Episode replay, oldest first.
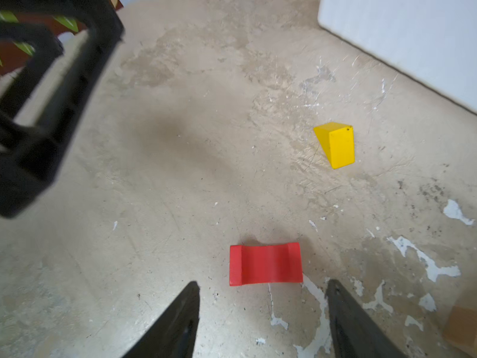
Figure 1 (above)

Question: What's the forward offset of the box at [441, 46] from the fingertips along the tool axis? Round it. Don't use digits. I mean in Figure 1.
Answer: twenty-one centimetres

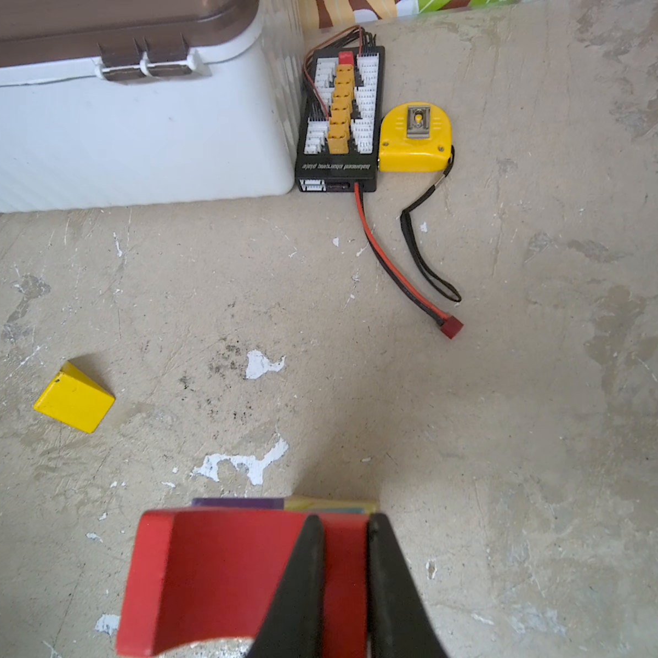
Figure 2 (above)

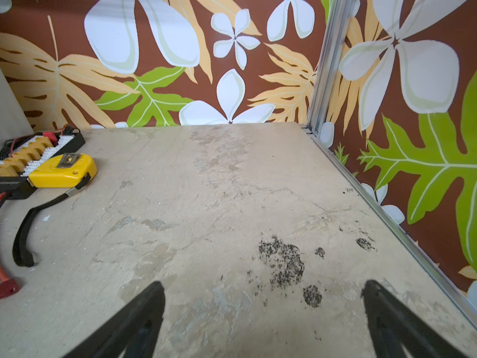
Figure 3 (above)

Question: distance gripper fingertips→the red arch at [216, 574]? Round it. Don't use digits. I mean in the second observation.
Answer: three centimetres

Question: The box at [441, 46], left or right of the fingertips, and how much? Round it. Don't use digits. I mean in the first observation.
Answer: right: twenty-two centimetres

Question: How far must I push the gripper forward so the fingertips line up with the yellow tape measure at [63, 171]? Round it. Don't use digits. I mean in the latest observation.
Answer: eighteen centimetres

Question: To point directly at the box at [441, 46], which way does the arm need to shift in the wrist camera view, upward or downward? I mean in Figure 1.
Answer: up

